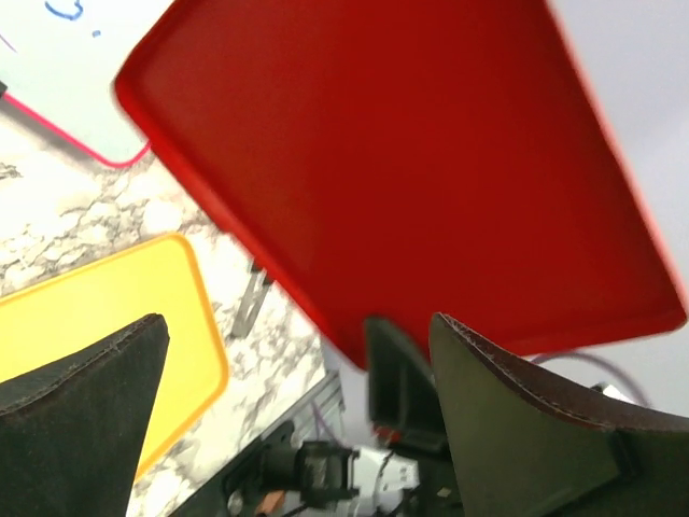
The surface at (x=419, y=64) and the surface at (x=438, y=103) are 1.9cm apart.
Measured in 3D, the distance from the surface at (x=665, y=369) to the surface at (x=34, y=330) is 81.1cm.
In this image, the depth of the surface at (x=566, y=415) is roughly 7.2cm.
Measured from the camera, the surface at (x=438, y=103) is 20.3cm away.
